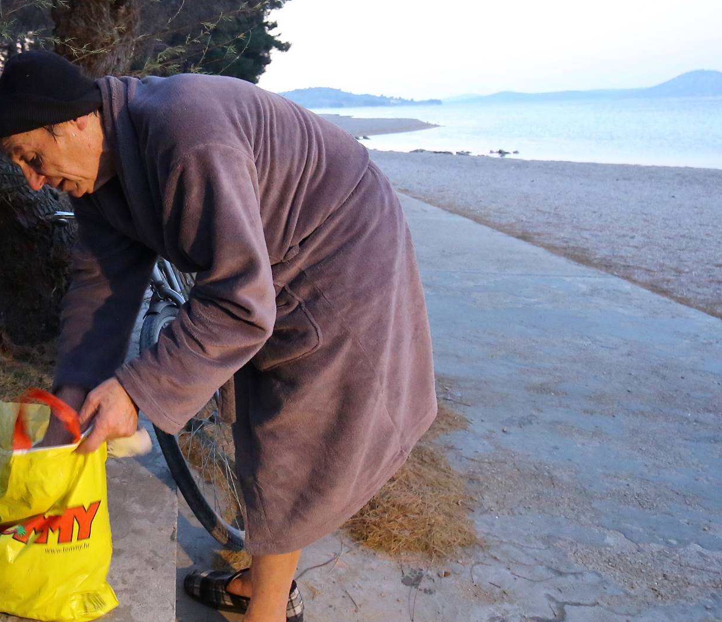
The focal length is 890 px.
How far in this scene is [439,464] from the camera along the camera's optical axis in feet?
12.7

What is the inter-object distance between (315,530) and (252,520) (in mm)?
160

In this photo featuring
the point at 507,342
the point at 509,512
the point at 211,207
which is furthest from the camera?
the point at 507,342

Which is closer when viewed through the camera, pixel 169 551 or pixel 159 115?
pixel 159 115

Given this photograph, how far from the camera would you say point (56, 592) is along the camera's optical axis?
2.05 m

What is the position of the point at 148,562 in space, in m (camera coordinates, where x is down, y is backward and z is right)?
(0.69, -2.42, -0.59)

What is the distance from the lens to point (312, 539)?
2.22 metres

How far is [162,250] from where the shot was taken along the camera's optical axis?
2019 mm

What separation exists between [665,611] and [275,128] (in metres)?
2.06

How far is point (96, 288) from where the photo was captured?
231 centimetres

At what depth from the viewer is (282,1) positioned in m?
19.5

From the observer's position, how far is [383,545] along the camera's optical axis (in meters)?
3.20

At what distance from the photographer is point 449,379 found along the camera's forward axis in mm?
5012

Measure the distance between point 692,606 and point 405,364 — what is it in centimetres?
149

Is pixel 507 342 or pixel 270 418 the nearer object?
pixel 270 418

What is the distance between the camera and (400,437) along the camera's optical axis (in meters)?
2.26

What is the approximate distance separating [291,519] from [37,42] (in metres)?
3.83

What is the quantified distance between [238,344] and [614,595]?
6.09 feet

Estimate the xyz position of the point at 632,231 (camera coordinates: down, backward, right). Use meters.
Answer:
(-1.02, -11.71, 3.45)

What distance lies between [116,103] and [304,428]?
866mm

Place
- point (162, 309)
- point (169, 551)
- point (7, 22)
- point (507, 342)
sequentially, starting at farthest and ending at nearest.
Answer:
1. point (507, 342)
2. point (7, 22)
3. point (162, 309)
4. point (169, 551)

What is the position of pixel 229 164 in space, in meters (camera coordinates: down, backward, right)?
(-0.29, -1.76, -0.26)

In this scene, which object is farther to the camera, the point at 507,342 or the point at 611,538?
the point at 507,342
